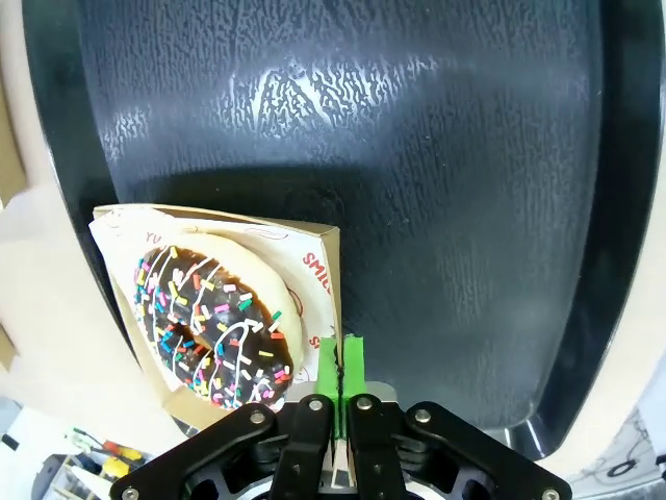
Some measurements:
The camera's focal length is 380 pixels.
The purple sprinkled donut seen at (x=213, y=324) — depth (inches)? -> 5.6 inches.
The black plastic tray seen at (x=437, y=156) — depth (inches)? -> 6.0 inches.
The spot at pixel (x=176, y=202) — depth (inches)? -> 7.2 inches.
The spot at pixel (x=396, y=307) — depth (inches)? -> 7.6 inches.
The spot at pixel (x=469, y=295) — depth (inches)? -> 7.2 inches.
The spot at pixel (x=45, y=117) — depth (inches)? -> 5.6 inches.
